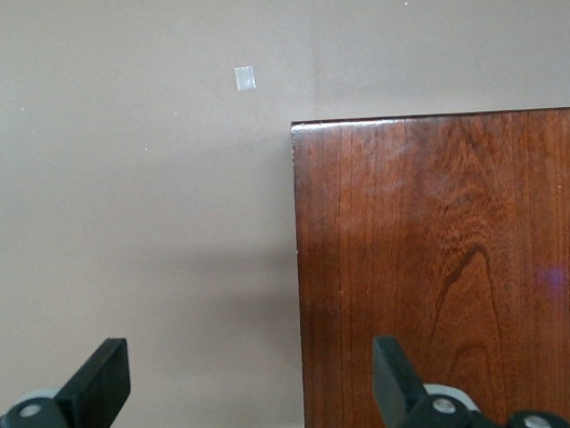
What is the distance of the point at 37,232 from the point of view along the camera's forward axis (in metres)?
0.581

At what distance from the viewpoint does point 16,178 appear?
56.9cm

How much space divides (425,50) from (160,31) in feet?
1.151

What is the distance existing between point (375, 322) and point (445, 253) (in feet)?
0.283

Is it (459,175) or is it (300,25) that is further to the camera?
(300,25)

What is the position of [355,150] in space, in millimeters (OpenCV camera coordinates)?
(60, -54, 358)

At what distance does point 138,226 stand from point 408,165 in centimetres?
38.4

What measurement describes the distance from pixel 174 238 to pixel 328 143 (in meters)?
0.309

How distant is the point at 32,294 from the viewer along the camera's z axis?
59.4 centimetres

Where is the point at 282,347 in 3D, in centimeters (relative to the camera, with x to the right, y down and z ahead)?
(-0.4, 19.0, 60.2)

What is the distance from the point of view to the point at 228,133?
0.560m

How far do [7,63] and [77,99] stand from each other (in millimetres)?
109

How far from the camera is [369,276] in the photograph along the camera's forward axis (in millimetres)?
374

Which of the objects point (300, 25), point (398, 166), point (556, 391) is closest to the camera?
point (398, 166)

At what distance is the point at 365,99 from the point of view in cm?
55.5

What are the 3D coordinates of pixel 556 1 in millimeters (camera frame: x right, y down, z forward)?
(345, -270, 537)

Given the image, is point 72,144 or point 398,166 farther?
point 72,144

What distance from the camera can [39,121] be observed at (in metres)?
0.558

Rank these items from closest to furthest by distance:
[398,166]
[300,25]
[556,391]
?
[398,166] < [556,391] < [300,25]

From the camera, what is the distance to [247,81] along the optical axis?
55.1cm

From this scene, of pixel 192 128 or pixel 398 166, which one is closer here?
pixel 398 166

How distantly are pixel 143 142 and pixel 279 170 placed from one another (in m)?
0.190

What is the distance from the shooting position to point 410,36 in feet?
1.783
